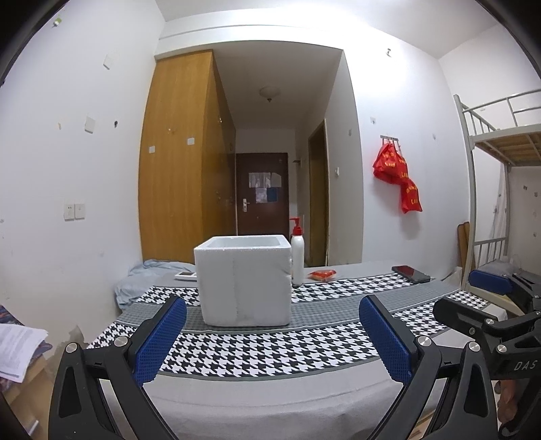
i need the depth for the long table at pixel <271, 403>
It's about 7.8 in away.
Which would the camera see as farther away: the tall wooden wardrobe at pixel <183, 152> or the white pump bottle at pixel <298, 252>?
Probably the tall wooden wardrobe.
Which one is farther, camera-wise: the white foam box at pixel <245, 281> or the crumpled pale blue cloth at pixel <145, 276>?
The crumpled pale blue cloth is further away.
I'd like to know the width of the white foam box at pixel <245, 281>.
6.9 in
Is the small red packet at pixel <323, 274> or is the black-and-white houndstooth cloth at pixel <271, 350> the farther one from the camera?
Farther: the small red packet
